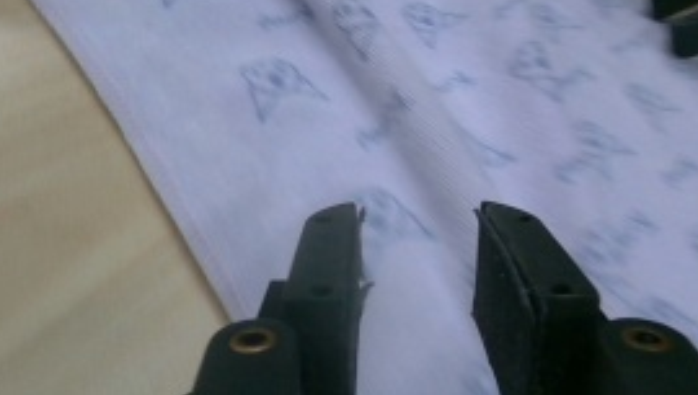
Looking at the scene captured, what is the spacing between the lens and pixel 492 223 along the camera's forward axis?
96 mm

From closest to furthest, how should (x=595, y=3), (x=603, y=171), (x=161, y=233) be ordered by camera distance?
1. (x=161, y=233)
2. (x=603, y=171)
3. (x=595, y=3)

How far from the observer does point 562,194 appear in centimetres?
21.9

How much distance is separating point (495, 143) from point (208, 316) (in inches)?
5.31

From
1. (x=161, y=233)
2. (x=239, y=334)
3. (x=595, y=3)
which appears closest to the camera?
(x=239, y=334)

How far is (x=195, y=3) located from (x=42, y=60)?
0.059 metres

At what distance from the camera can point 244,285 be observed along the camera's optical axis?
6.05 inches

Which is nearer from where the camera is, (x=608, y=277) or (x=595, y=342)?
(x=595, y=342)

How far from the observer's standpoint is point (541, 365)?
74 mm

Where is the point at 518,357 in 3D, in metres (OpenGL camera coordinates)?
(0.024, -0.023, -0.079)

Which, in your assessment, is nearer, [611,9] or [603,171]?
[603,171]

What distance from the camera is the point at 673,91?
0.290 metres

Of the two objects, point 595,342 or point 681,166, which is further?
point 681,166

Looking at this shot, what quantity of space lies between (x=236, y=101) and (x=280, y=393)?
147mm

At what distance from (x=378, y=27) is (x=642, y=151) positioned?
0.441ft

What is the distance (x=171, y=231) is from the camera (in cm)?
16.1

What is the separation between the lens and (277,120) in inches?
7.69

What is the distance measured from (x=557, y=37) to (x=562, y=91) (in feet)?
0.135

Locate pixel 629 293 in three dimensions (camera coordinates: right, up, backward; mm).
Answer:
(102, -35, -200)

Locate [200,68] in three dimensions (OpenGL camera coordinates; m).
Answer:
(-0.051, 0.045, -0.197)

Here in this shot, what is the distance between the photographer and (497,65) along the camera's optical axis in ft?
0.849

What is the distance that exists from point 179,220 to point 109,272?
25 millimetres

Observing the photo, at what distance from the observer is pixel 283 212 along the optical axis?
17.5 centimetres
